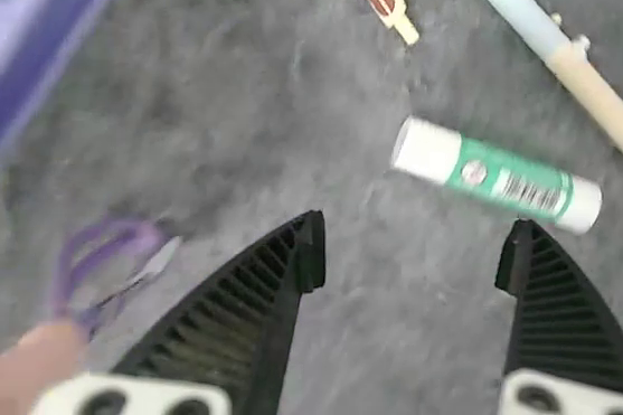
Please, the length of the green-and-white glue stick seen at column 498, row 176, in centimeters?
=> The true length of the green-and-white glue stick seen at column 498, row 176, not its pixel size, is 8.9 cm.
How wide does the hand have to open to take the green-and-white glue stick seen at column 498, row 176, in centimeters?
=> The span of the green-and-white glue stick seen at column 498, row 176 from edge to edge is 2.2 cm.
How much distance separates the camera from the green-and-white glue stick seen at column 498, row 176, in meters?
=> The distance from the camera to the green-and-white glue stick seen at column 498, row 176 is 0.202 m.
